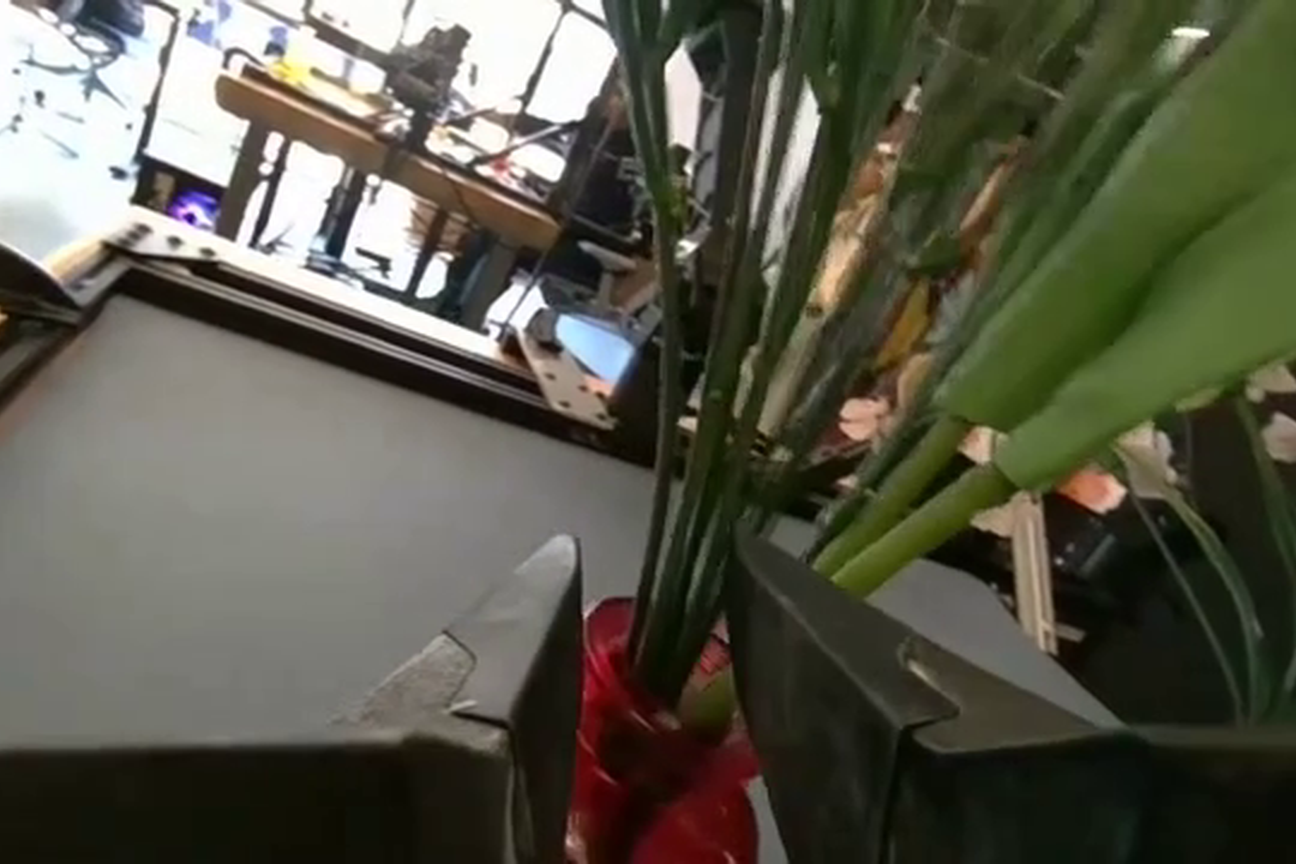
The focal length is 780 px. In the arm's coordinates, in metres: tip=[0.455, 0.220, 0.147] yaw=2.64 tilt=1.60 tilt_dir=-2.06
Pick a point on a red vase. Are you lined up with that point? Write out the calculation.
Red vase: at (658, 790)
Where the gripper would land, going straight down: (590, 701)
Gap right in the picture ≈ 0.014 m
Gap up in the picture ≈ -0.005 m
Picture right, in the arm's axes = (cos(yaw), sin(yaw)) = (cos(2.64), sin(2.64)) = (-0.877, 0.481)
Picture up, in the arm's axes = (-sin(yaw), cos(yaw)) = (-0.481, -0.877)
Move = gap right * picture right + gap up * picture up = 0.014 * (-0.877, 0.481) + (-0.005) * (-0.481, -0.877) = (-0.010, 0.011) m
Target = tip + move = (0.455, 0.220) + (-0.010, 0.011) = (0.445, 0.231) m
Length of the move = sqrt((-0.010)^2 + 0.011^2) = 0.015 m
Lined up (within 0.02 m)? 0.015 < 0.02, so yes
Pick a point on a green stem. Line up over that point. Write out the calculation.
Green stem: at (985, 490)
Where the gripper would land, going straight down: (590, 701)
Gap right in the picture ≈ 0.031 m
Gap up in the picture ≈ -0.007 m (measured parallel to the ground, though from here the point appears above the landing spot)
Picture right, in the arm's axes = (cos(yaw), sin(yaw)) = (cos(2.64), sin(2.64)) = (-0.877, 0.481)
Picture up, in the arm's axes = (-sin(yaw), cos(yaw)) = (-0.481, -0.877)
Move = gap right * picture right + gap up * picture up = 0.031 * (-0.877, 0.481) + (-0.007) * (-0.481, -0.877) = (-0.024, 0.021) m
Target = tip + move = (0.455, 0.220) + (-0.024, 0.021) = (0.431, 0.241) m
Length of the move = sqrt((-0.024)^2 + 0.021^2) = 0.032 m
Lined up before moving (within 0.02 m)? 0.032 >= 0.02, so no
